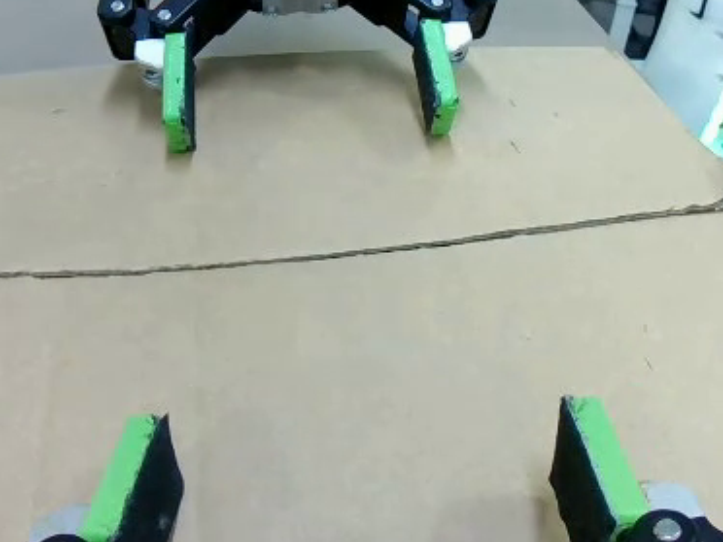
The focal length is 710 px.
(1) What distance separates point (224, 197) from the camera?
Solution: Point (224, 197) sits about 9 inches away.
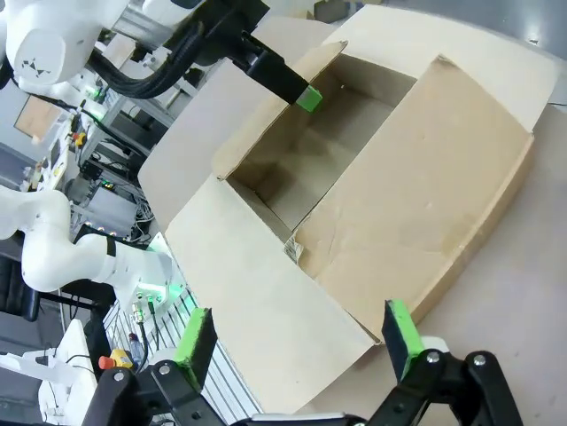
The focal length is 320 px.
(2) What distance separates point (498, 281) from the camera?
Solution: Point (498, 281) sits about 12 inches away.
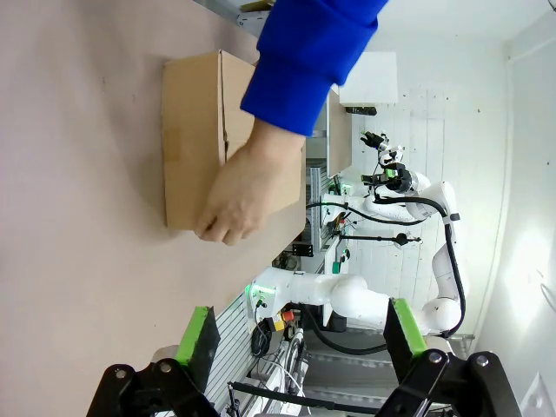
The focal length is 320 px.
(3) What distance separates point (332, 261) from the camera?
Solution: Point (332, 261) sits about 90 inches away.
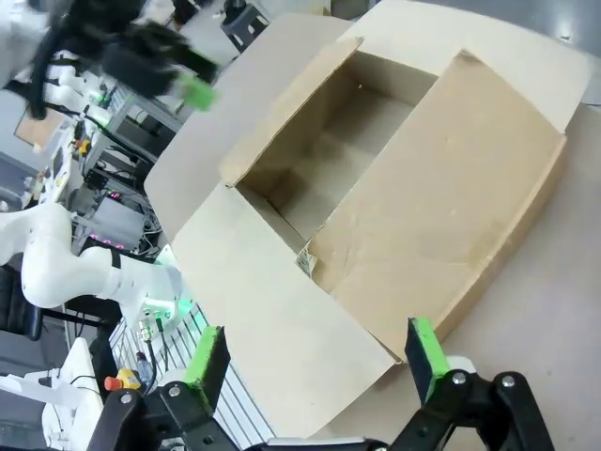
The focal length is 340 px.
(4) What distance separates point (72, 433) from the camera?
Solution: Point (72, 433) sits about 28 inches away.
